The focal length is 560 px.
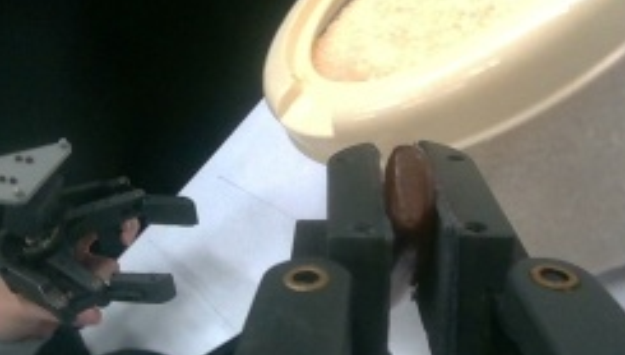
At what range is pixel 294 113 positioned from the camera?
22.4 centimetres

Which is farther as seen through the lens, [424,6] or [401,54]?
[424,6]

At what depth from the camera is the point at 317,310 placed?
6.6cm

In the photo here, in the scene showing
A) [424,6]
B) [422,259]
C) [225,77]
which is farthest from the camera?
[225,77]

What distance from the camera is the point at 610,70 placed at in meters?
0.159

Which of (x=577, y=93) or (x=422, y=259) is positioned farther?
(x=577, y=93)

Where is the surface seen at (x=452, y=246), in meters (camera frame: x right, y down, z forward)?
(0.020, 0.010, 0.078)

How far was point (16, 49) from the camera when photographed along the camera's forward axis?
106.9cm

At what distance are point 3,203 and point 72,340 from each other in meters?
0.209

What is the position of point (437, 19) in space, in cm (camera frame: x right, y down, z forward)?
(5.4, -6.8, 23.3)

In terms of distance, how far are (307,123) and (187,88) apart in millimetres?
1108

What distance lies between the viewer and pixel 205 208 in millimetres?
559

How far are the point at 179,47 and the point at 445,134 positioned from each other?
1.147 m

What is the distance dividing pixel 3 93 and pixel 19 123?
64 mm

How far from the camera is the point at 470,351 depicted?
0.264 feet

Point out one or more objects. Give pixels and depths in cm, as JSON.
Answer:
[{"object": "rice container", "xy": [559, 44], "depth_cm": 15.6}, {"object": "spoon handle", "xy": [409, 190], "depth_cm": 9.1}]

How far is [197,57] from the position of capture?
4.144 feet

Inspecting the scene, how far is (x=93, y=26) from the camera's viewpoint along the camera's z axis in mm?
1131
